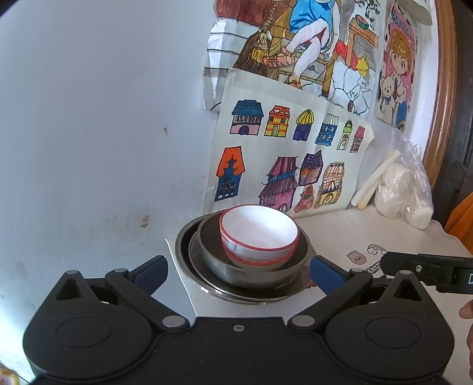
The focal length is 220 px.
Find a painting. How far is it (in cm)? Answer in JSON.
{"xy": [247, 112], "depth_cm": 27.6}
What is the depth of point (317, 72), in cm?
29.3
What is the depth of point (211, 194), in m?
0.31
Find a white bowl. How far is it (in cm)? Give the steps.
Pixel: (255, 233)
Edges: (220, 233), (298, 233)
Apparent size = 298 - 220 = 78 px
True size ≈ 8.4 cm
Depth = focal length × true size / apparent size = 220 × 8.4 / 78 = 23.7 cm
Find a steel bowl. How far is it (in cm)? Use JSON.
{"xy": [214, 256], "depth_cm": 21.4}
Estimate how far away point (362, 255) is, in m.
0.34
